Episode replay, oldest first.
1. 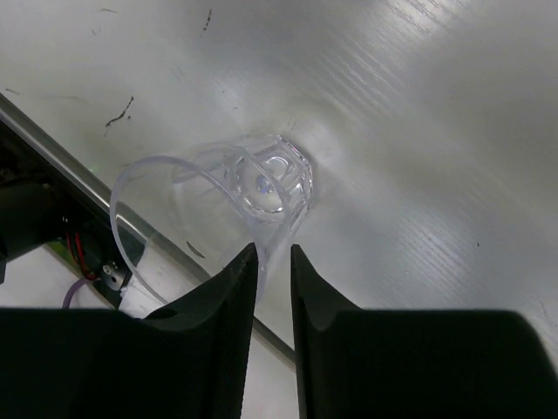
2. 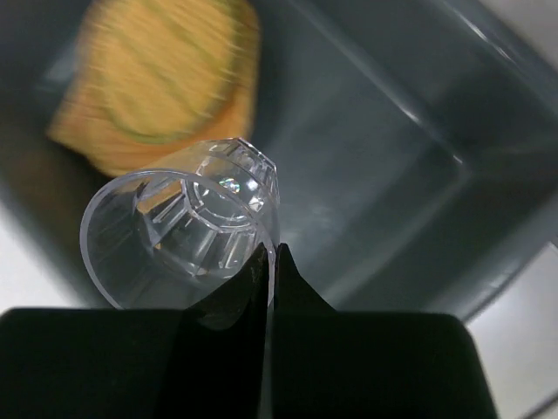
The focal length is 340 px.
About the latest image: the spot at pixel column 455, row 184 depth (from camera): 364 mm.
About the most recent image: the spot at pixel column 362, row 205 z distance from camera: 379 mm.
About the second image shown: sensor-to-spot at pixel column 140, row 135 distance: 350 mm.
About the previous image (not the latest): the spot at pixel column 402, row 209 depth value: 197 mm.
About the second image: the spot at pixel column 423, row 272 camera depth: 285 mm.
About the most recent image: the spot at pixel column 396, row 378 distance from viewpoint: 30 mm.
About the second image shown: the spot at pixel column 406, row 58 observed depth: 307 mm.
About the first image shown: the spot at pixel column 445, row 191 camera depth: 184 mm.
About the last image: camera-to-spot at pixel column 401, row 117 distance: 371 mm.
